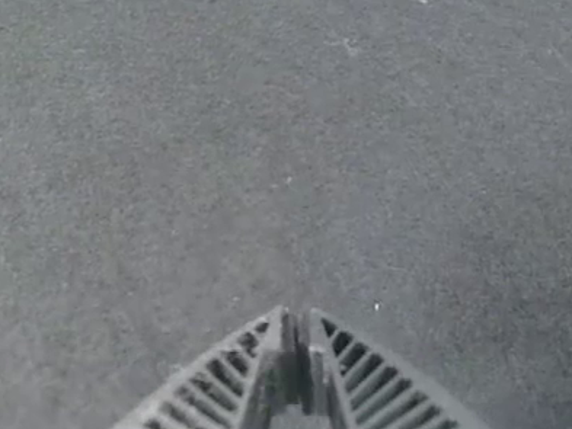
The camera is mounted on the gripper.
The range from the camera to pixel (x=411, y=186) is 19 centimetres.
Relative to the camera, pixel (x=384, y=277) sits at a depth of 18 centimetres.
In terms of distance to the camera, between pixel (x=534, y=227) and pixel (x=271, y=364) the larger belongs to pixel (x=534, y=227).
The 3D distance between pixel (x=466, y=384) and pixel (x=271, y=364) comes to 7 centimetres.
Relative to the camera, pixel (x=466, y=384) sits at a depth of 17 centimetres.
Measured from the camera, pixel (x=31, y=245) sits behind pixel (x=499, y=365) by 5 centimetres.
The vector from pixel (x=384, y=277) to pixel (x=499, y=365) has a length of 4 centimetres.
